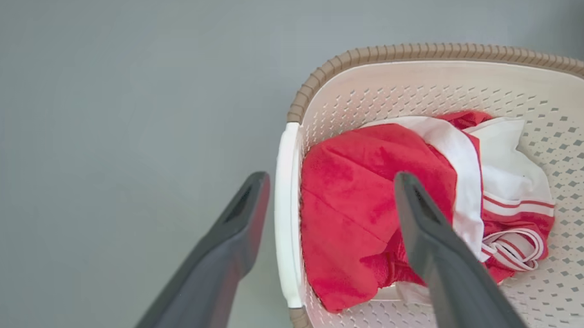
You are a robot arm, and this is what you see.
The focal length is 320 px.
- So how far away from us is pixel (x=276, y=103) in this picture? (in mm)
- That's 349 mm.
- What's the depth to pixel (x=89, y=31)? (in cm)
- Somewhere near 35.3 cm.
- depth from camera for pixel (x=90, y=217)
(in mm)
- The camera is 322 mm from pixel (x=90, y=217).
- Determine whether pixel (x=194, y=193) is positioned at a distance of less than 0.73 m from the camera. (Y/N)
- Y
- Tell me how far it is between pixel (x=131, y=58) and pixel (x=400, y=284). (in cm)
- ~36.2 cm
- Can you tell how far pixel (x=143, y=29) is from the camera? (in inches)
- Close to 14.0 in.
